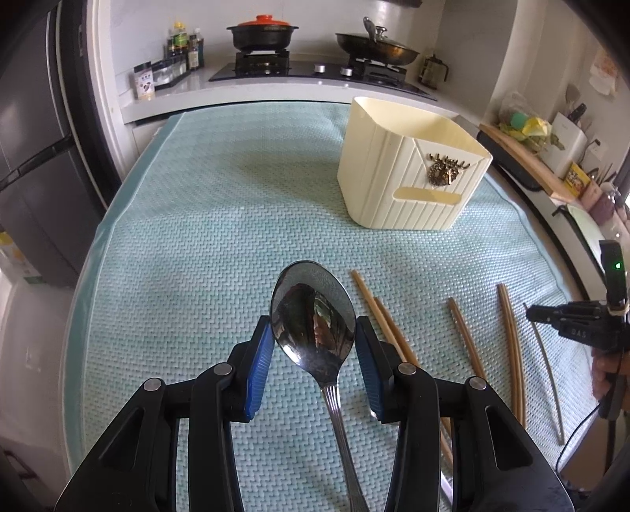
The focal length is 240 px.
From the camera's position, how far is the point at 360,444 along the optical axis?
148 mm

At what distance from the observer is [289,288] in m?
0.118

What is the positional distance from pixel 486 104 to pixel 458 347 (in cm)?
99.3

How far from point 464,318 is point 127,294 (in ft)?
1.187

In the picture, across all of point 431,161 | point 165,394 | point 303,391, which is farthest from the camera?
point 431,161

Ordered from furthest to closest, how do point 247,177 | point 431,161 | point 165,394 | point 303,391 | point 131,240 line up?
1. point 247,177
2. point 131,240
3. point 431,161
4. point 303,391
5. point 165,394

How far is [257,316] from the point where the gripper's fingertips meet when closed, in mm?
92

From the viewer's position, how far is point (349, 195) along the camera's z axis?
0.932 feet

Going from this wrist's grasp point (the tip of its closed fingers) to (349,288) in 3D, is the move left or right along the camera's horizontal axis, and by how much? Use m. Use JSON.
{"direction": "right", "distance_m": 0.036}

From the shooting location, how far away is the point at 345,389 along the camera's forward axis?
0.176 metres

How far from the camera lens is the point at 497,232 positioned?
32.8 centimetres

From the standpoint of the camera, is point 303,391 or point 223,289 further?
point 223,289

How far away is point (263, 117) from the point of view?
457 millimetres

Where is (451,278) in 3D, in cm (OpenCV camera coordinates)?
(16.2, 2.0, 25.1)

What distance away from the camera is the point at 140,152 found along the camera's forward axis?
53.6 centimetres

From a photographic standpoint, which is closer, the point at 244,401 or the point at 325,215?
the point at 244,401

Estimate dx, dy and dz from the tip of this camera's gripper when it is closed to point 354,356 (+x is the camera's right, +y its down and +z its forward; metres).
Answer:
(0.035, 0.046, 0.063)

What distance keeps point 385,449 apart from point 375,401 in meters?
0.132

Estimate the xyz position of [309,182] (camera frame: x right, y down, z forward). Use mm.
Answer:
(-5, -109, 327)

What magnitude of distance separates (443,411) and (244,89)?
0.668 metres

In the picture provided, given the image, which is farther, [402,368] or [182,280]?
[182,280]

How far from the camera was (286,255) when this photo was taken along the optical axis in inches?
9.80

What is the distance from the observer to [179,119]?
0.451 m

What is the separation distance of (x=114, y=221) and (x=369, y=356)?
342mm

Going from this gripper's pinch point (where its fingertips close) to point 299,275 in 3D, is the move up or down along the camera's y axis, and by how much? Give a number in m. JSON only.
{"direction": "up", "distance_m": 0.028}

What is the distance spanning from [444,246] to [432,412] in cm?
28.0

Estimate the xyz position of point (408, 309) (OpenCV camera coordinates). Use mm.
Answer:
(94, 48, 225)
